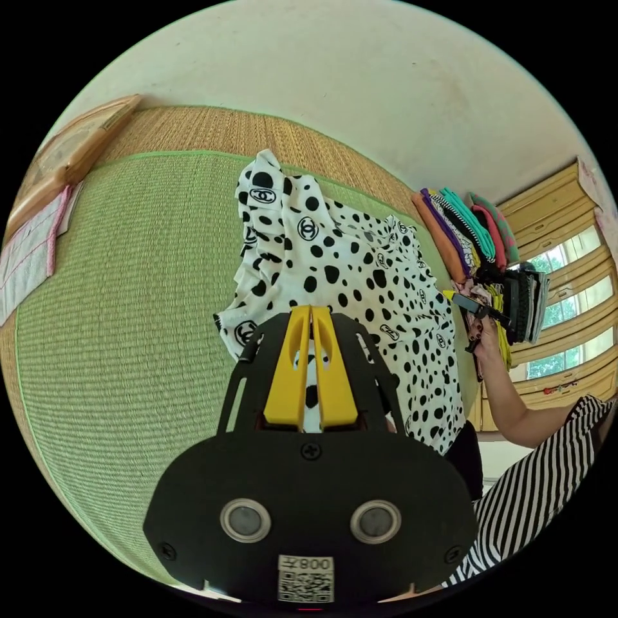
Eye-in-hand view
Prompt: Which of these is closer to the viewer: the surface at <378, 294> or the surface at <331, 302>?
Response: surface at <331, 302>

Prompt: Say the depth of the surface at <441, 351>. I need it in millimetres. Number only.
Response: 634

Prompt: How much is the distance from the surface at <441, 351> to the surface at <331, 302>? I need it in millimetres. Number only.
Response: 577

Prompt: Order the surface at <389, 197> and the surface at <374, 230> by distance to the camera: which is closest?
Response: surface at <374, 230>

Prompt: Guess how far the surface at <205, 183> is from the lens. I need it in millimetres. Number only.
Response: 318

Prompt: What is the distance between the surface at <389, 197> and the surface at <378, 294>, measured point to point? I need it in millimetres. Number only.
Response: 655

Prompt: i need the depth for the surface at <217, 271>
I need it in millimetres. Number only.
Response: 304

